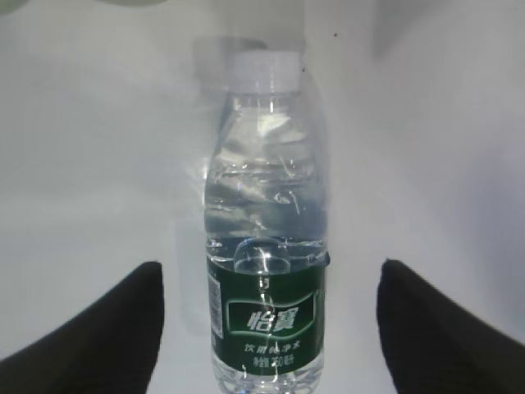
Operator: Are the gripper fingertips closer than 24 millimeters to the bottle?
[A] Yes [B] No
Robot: [B]
